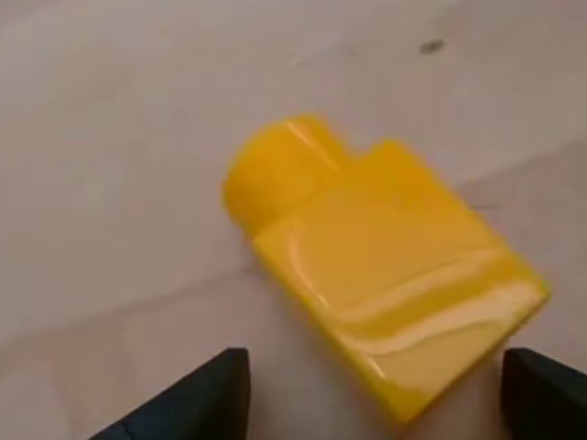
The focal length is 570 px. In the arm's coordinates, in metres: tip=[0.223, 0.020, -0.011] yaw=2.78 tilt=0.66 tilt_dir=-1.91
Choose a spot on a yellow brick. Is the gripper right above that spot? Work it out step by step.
Yellow brick: pixel (386, 283)
Spot straight below the gripper: (371, 378)
Error right in the picture ≈ 0.001 m
Error up in the picture ≈ 0.010 m
Picture right, in the arm's axes = (cos(yaw), sin(yaw)) = (cos(2.78), sin(2.78)) = (-0.935, 0.354)
Picture up, in the arm's axes = (-sin(yaw), cos(yaw)) = (-0.354, -0.935)
Move = error right * picture right + error up * picture up = 0.001 * (-0.935, 0.354) + 0.010 * (-0.354, -0.935) = (-0.004, -0.009) m
New position = tip + move = (0.223, 0.020) + (-0.004, -0.009) = (0.219, 0.011) m
Length of the move = sqrt((-0.004)^2 + (-0.009)^2) = 0.010 m
Lined up (within 0.02 m)? 0.010 < 0.02, so yes
